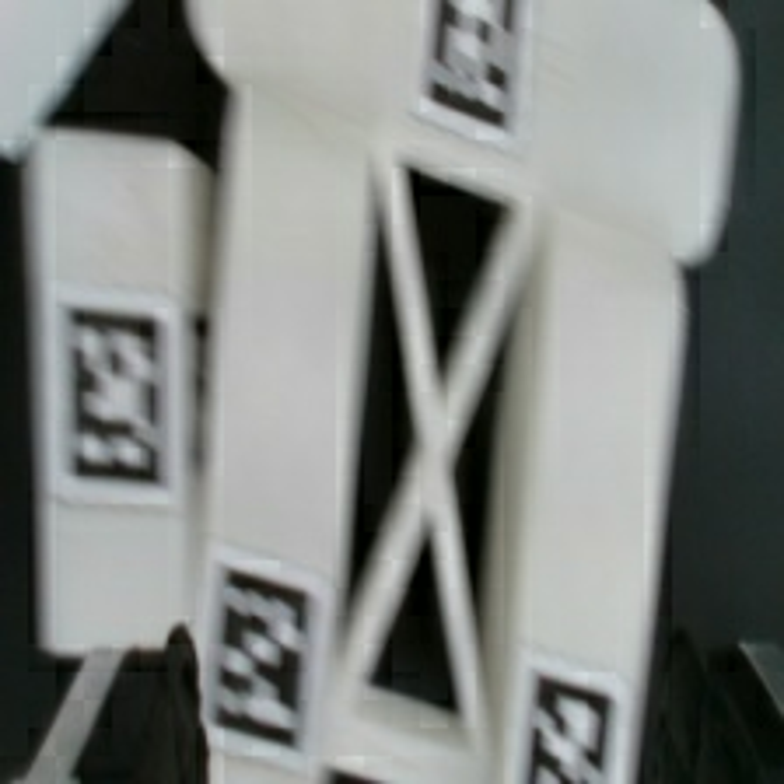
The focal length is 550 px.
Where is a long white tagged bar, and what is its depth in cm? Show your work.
Pixel: (593, 141)
Edge pixels: (215, 392), (673, 392)
Span in the image = 673 - 215 = 458 px
True span ≈ 10.3 cm
Distance from the camera = focal length * true span / span in the image = 550 * 10.3 / 458 = 12.4 cm
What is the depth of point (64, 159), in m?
0.114
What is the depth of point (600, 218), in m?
0.131
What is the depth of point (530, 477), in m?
0.126
